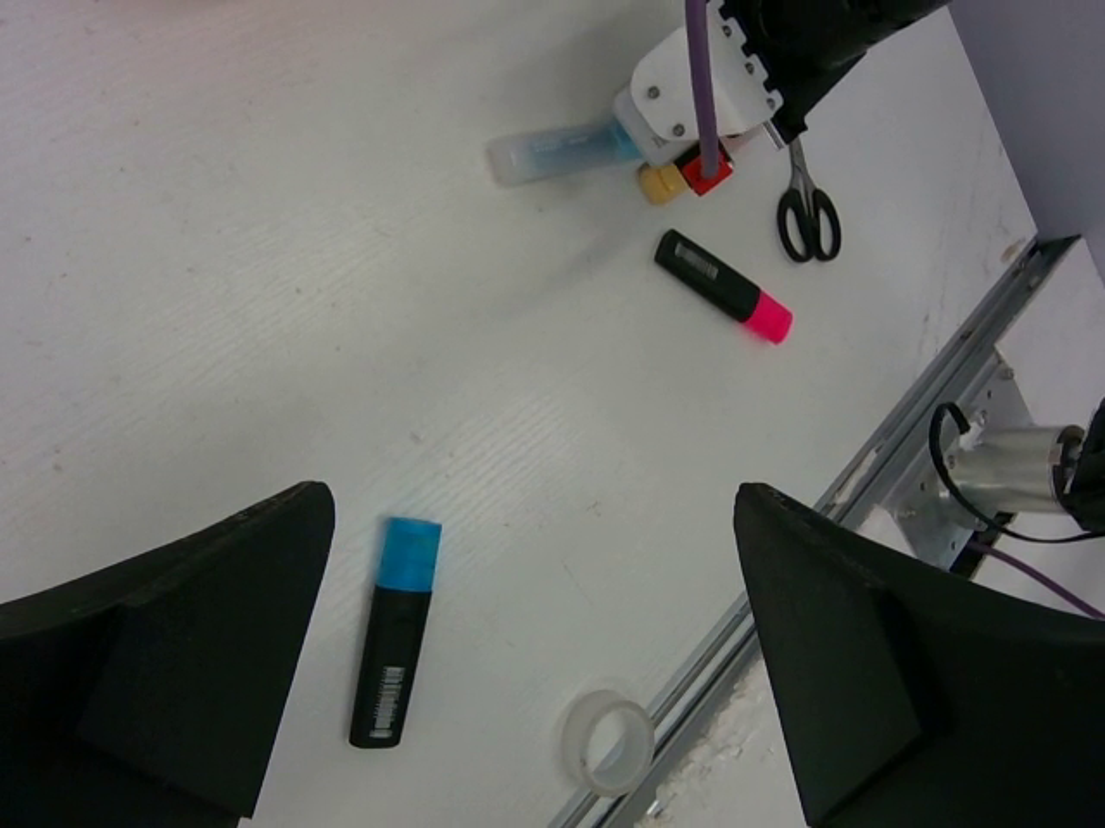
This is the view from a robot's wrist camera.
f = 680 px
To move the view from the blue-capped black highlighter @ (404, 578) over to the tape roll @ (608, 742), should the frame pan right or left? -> Right.
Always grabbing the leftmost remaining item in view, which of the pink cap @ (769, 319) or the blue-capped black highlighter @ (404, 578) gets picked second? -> The pink cap.
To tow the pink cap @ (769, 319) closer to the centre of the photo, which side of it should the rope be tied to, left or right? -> Left.
